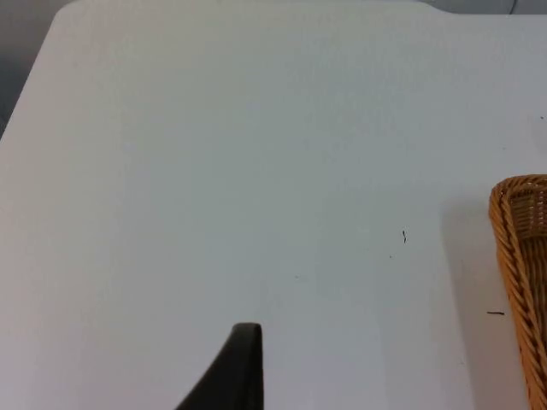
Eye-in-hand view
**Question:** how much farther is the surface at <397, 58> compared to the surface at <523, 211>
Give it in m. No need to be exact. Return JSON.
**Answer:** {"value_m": 0.18}

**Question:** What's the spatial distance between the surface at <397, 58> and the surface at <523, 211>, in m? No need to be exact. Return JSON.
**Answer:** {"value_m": 0.27}

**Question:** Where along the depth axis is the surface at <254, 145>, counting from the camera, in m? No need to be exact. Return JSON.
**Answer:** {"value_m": 0.55}

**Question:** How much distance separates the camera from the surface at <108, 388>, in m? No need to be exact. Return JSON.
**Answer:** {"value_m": 0.41}

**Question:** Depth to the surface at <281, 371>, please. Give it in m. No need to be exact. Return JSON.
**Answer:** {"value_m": 0.42}

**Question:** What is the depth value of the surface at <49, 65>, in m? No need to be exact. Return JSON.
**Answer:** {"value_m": 0.63}

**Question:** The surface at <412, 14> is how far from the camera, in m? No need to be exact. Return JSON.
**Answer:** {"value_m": 0.68}

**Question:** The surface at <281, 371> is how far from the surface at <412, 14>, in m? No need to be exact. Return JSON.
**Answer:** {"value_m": 0.50}

